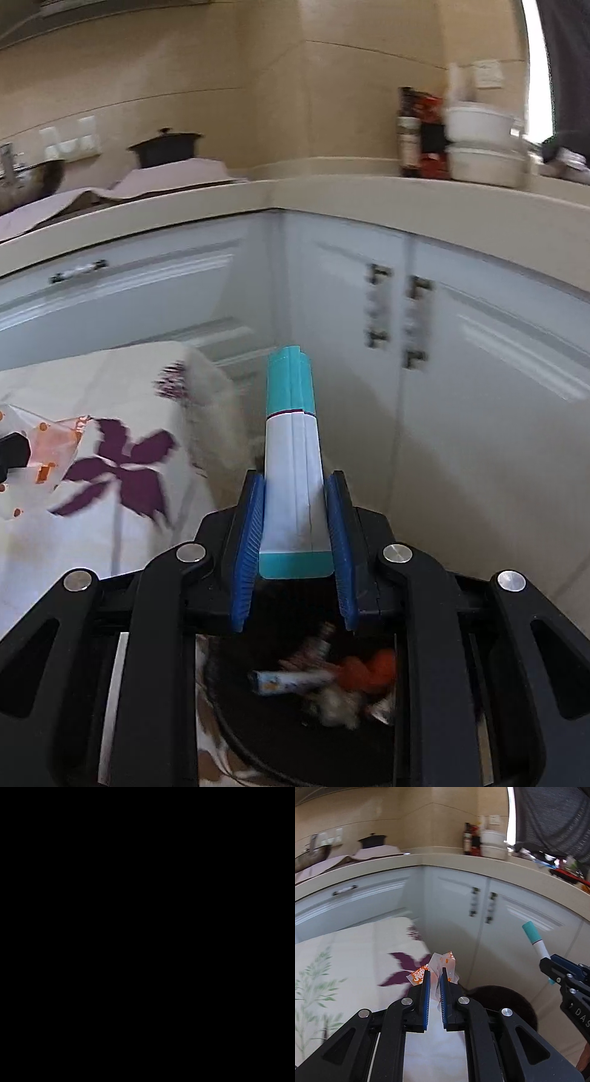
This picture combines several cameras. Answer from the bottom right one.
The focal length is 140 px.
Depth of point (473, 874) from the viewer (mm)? Around 475 mm
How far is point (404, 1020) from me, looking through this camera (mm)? Around 62 mm
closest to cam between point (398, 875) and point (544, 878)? Point (544, 878)
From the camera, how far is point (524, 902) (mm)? Around 367 mm
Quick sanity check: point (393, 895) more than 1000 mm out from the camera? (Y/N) N
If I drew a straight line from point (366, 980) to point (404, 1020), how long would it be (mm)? Around 185 mm
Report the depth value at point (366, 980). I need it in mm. Around 205 mm
